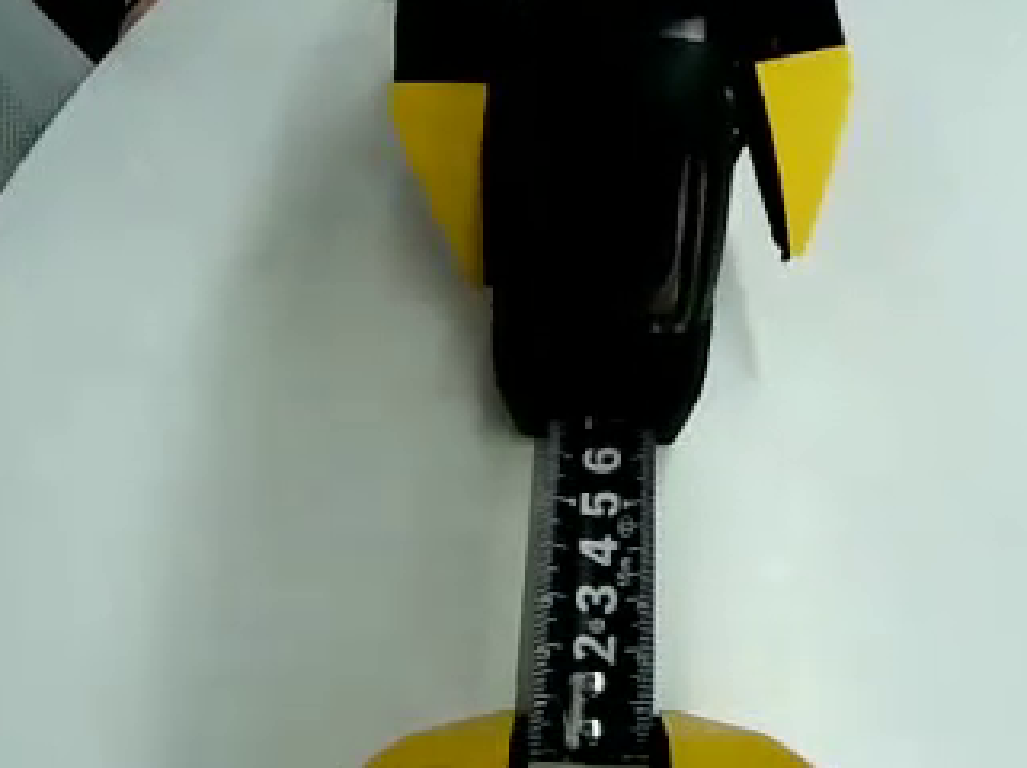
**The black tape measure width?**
The black tape measure: about 0.02 m.

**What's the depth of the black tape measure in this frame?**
Around 0.14 m.

